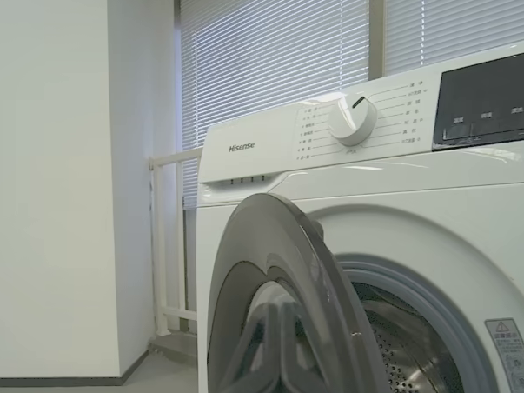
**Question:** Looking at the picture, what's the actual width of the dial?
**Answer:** Around 4.7 cm across.

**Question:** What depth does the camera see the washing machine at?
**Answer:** The camera is 35.7 cm from the washing machine.

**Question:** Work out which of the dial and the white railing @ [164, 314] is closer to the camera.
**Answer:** Going with the dial.

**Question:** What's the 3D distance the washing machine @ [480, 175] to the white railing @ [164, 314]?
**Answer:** ~177.6 cm

